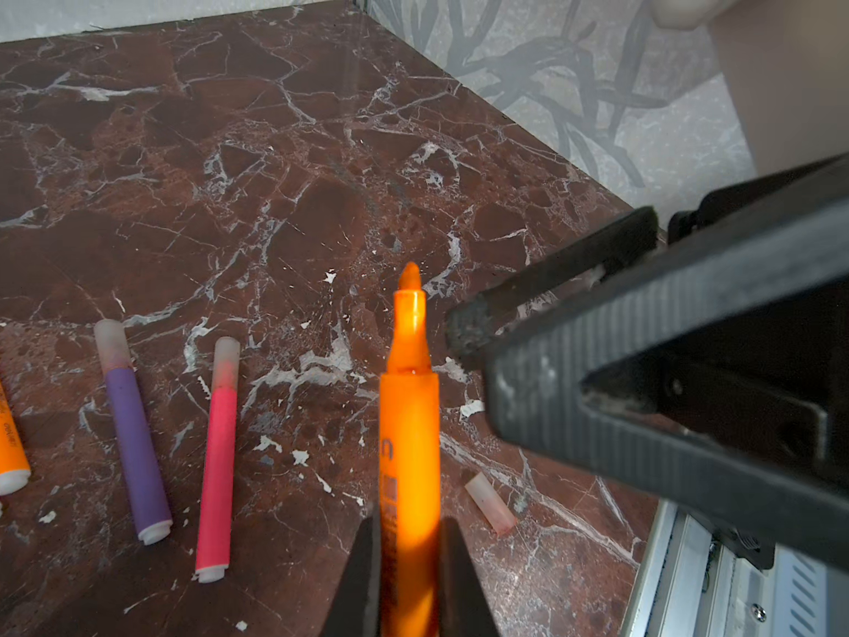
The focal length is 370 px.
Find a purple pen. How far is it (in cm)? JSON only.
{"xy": [152, 516], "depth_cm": 19.3}
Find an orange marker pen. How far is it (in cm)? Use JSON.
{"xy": [2, 457], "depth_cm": 19.0}
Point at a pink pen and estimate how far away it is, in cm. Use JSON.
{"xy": [218, 477], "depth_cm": 21.1}
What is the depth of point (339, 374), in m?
0.28
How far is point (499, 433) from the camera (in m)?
0.06
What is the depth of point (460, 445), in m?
0.27
